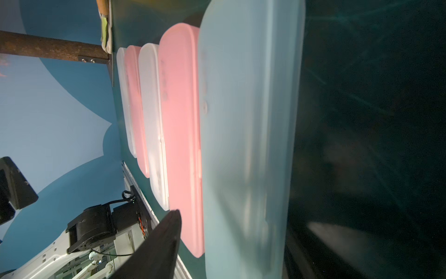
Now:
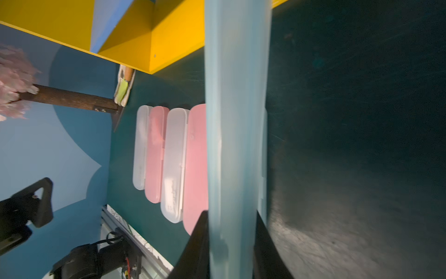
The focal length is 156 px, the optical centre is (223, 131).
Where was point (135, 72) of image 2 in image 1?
[110, 0]
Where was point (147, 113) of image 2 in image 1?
[123, 58]
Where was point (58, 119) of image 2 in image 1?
[50, 75]
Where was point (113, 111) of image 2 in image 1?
[105, 61]
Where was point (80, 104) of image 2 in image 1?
[60, 54]
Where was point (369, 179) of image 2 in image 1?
out of view
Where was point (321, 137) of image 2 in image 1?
out of view
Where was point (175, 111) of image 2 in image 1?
[145, 50]
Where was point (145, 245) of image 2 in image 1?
[151, 211]
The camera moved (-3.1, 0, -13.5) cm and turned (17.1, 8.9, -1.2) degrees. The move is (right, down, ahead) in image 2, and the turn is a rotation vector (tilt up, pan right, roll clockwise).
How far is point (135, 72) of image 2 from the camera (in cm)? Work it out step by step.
Match in image 1: (110, 0)
Lens distortion: small, but non-square pixels can throw off triangulation
Depth by eye: about 55.6 cm
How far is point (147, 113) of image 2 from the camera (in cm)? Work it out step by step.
Match in image 1: (123, 58)
Lens distortion: small, but non-square pixels can throw off triangulation
Depth by eye: about 43.4 cm
